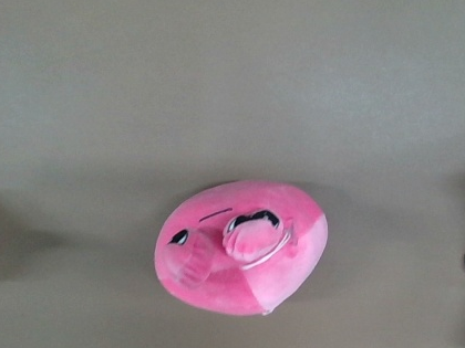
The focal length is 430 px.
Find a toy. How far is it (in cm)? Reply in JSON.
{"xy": [239, 246], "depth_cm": 35.0}
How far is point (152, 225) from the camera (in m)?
0.545
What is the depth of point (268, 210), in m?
0.376
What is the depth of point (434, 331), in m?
0.571
